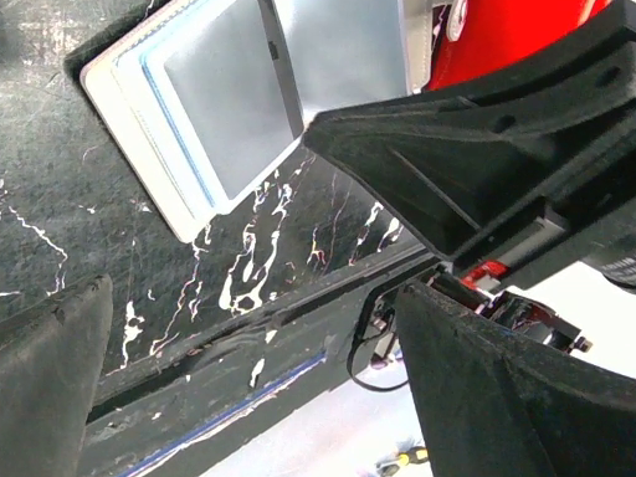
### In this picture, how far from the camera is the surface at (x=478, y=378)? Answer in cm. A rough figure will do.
10 centimeters

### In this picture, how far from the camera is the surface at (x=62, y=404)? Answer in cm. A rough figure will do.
11 centimeters

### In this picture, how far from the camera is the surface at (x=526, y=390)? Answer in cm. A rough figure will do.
8 centimeters

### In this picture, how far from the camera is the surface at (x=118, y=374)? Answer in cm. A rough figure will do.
28 centimeters

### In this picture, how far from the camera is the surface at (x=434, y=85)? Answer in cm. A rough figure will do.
36 centimeters

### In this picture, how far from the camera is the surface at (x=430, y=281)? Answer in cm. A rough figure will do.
54 centimeters

